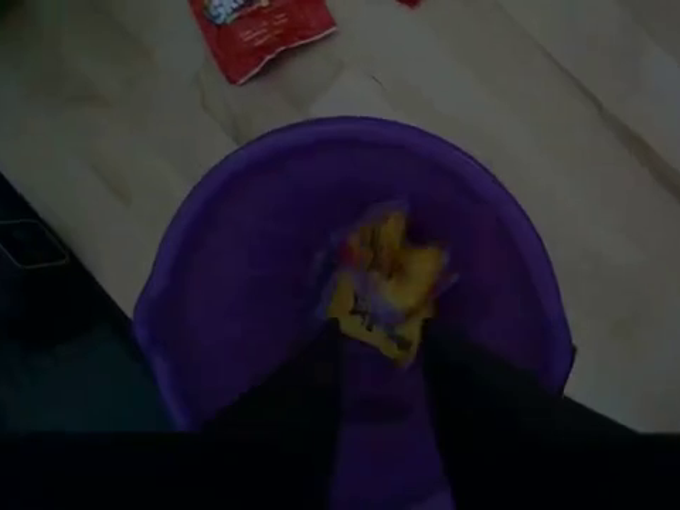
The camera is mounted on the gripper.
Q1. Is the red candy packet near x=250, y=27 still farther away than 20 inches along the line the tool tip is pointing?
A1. no

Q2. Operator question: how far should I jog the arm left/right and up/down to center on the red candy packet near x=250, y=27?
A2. left 2.8 inches and up 3.6 inches

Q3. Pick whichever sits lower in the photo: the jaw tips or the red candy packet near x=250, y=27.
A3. the jaw tips

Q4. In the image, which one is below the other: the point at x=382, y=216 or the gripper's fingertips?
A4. the gripper's fingertips

